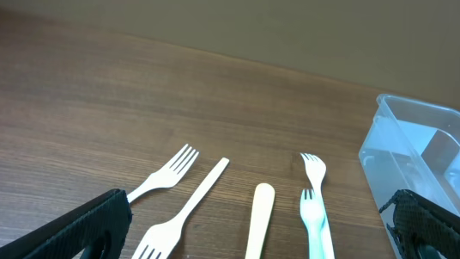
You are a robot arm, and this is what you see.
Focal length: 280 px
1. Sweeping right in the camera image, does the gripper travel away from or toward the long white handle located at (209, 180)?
Away from
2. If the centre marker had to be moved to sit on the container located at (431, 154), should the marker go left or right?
Right
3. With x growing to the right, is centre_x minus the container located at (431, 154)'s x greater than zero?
No
